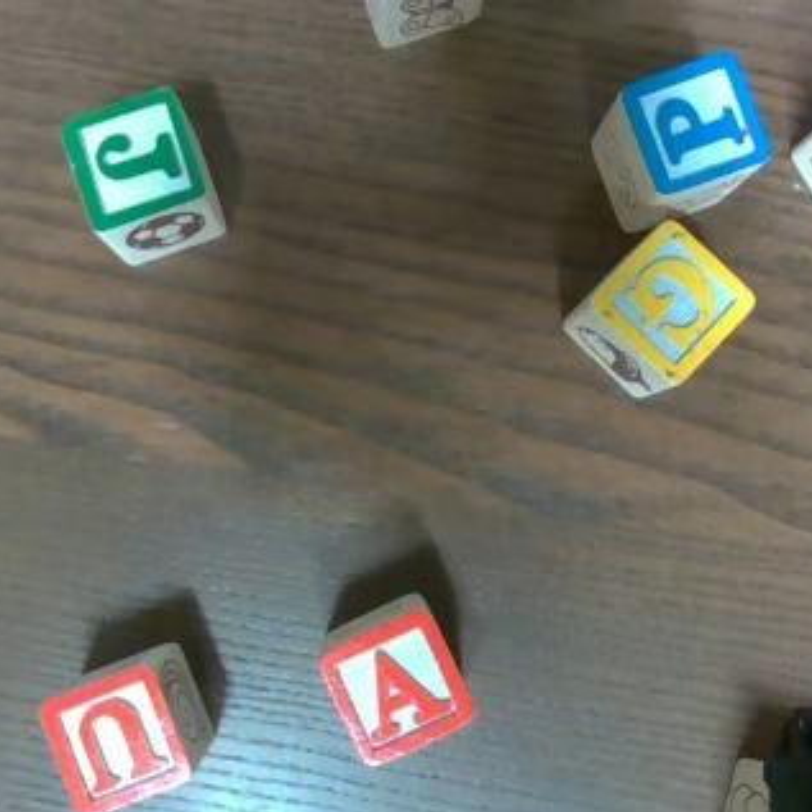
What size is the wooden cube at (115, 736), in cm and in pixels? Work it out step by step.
Real size ≈ 3.8 cm
Edges: (58, 760), (203, 702)
Size in the image = √((203 − 58)² + (760 − 702)²) = 156 px
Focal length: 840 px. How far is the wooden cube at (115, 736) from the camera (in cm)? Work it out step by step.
Distance from the camera = focal length × real size / size in the image = 840 × 3.8 / 156 = 20.5 cm
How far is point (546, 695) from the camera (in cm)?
22.8
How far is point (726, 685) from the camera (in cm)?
22.7
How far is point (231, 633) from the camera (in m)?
0.231
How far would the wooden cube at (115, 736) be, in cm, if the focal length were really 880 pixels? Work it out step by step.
Distance from the camera = focal length × real size / size in the image = 880 × 3.8 / 156 = 21.4 cm
